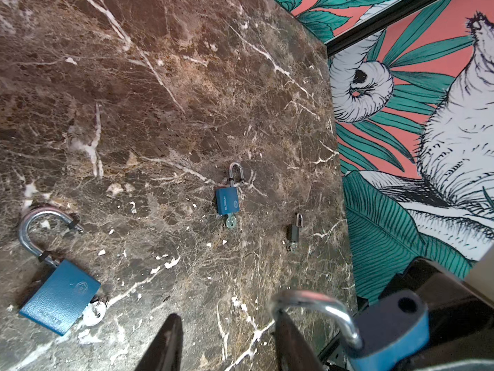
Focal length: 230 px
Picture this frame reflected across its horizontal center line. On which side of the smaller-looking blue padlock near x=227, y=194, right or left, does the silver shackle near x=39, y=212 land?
Left
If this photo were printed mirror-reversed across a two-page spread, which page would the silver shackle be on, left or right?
Right
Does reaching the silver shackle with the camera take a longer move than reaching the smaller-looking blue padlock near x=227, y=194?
No
